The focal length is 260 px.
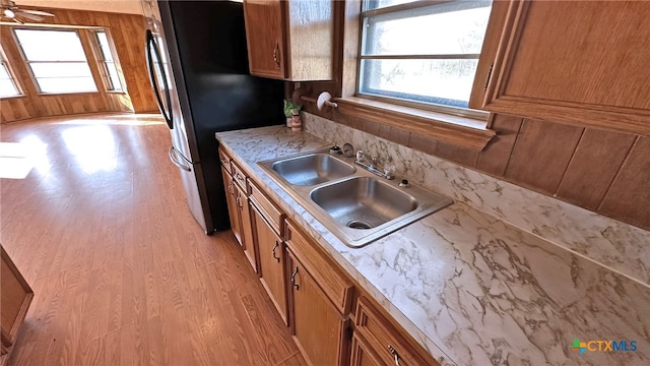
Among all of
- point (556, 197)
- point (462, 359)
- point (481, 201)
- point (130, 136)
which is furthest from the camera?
point (130, 136)

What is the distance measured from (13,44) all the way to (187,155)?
273 inches

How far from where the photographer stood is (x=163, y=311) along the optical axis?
1.56 meters

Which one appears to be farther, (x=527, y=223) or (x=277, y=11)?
(x=277, y=11)

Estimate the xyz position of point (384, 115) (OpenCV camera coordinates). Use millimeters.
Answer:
(285, -324, 1239)

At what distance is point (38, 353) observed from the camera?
1.33 meters

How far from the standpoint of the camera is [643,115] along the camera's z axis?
1.28 ft

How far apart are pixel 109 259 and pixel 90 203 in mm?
1149

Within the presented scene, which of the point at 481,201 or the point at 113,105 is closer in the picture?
the point at 481,201

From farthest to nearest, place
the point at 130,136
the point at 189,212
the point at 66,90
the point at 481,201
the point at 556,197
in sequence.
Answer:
the point at 66,90 → the point at 130,136 → the point at 189,212 → the point at 481,201 → the point at 556,197

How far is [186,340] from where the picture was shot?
55.2 inches

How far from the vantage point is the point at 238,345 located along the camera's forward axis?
1.38m

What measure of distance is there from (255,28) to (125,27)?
6649 millimetres

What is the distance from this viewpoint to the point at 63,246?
2.07 metres

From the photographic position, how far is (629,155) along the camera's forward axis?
0.64 m

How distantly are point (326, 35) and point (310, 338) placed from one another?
151 cm

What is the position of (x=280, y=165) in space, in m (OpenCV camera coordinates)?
(-0.24, -0.10, 1.43)

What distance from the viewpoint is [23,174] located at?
10.8ft

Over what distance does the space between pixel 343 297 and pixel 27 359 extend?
173cm

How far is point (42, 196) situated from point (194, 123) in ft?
8.08

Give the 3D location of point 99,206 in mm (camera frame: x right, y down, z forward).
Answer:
(-2299, 243, 2631)

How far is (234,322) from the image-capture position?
1.50m

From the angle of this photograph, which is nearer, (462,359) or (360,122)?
(462,359)
